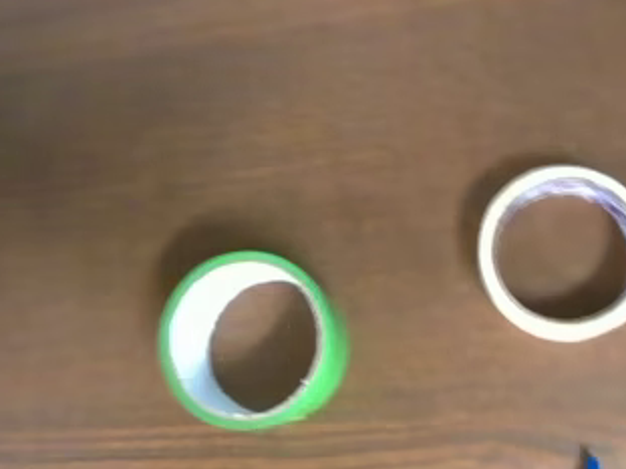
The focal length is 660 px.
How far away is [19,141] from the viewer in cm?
44.7

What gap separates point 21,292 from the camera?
420 mm

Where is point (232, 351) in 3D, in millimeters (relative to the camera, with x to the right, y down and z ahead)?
(-45, 68, 381)

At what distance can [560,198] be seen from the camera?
36.0cm

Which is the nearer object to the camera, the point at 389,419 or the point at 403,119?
the point at 389,419

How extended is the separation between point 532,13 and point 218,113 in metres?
0.20

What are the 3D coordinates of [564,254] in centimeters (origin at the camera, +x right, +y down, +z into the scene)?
(14.1, 1.1, 35.2)

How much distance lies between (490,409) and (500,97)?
0.18 m

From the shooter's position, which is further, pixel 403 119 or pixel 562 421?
pixel 403 119

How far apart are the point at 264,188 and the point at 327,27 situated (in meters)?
0.11

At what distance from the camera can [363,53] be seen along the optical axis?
0.41 metres

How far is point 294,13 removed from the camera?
0.43 metres

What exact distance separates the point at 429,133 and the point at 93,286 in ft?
0.73

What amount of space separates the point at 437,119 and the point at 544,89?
6.5cm

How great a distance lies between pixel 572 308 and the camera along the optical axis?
13.53 inches

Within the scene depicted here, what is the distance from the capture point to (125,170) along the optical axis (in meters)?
0.42

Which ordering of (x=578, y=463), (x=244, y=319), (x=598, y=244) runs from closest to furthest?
1. (x=578, y=463)
2. (x=598, y=244)
3. (x=244, y=319)

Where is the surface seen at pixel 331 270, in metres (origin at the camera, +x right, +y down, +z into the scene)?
(0.012, 0.021, 0.380)

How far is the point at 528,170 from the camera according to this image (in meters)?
0.37

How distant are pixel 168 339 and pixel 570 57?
0.916 feet

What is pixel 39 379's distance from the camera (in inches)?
15.86

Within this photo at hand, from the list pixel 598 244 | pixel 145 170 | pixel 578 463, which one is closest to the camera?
pixel 578 463
